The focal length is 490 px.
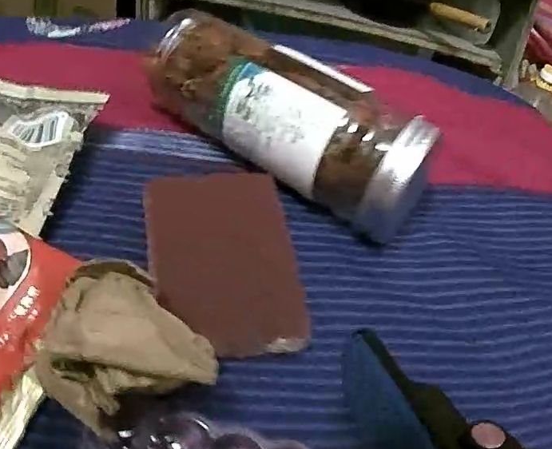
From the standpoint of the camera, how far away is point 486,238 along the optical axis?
23.3 cm

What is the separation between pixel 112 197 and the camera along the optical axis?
0.680 feet

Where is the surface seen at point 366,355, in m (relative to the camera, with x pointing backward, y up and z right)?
(-0.109, -0.030, 0.021)

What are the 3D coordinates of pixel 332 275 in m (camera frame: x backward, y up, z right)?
(-0.202, -0.021, 0.024)

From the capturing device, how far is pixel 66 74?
262 millimetres

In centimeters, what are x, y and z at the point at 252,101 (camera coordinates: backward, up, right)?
(-21.1, 5.3, -1.0)

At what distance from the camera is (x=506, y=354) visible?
0.19 m

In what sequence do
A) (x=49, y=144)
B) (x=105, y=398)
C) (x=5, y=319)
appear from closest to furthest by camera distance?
1. (x=105, y=398)
2. (x=5, y=319)
3. (x=49, y=144)

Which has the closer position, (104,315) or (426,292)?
(104,315)

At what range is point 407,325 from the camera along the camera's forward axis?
7.48 inches

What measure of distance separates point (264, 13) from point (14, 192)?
0.83m

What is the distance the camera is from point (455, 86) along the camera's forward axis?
331 mm

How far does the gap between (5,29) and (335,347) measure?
301 mm

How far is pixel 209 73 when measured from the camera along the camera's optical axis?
22.2 cm

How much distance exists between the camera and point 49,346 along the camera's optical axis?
0.385 ft

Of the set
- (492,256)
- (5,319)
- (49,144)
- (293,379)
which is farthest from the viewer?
(492,256)

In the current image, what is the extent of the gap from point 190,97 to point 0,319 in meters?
0.14

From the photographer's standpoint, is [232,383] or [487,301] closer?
[232,383]

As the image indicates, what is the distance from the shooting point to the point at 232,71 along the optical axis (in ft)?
0.71

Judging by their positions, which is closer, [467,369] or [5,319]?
[5,319]

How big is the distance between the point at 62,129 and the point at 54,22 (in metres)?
0.14

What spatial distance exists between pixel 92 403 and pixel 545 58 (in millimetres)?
1446

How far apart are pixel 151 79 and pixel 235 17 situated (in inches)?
29.73
